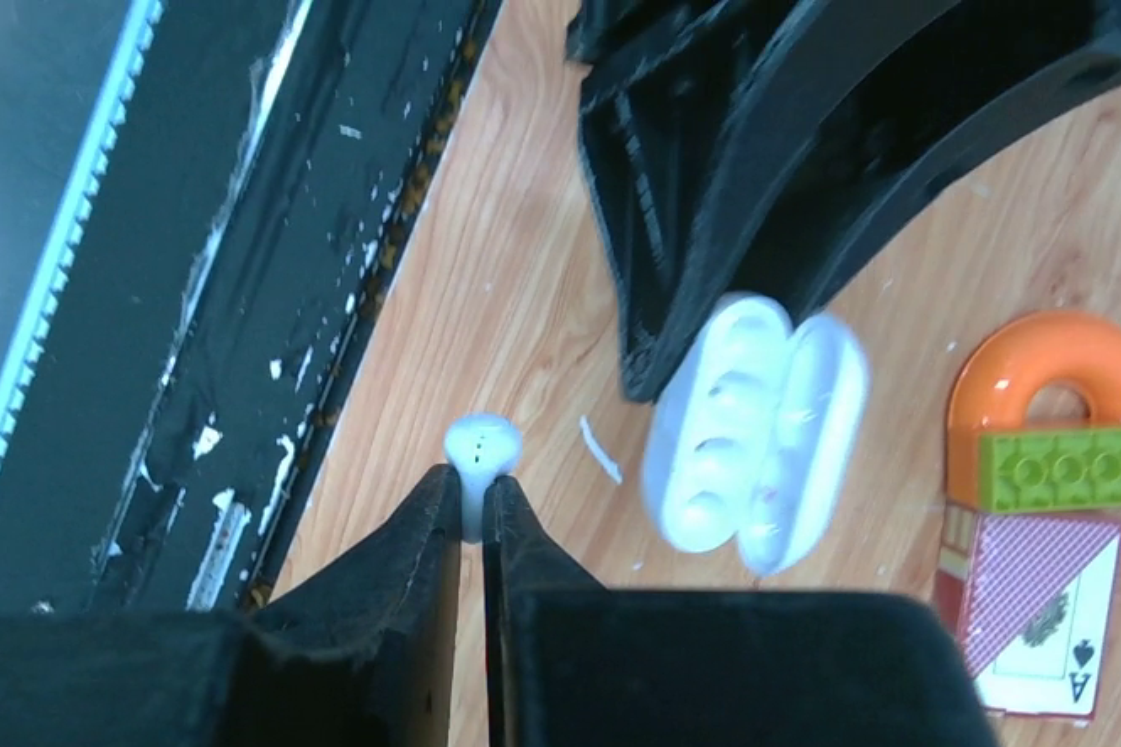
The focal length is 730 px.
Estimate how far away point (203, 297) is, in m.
0.31
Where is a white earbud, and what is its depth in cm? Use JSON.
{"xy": [481, 439], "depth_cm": 14.0}
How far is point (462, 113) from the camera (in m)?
0.30
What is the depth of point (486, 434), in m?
0.14
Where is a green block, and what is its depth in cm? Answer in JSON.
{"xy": [1083, 467], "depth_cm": 28.8}
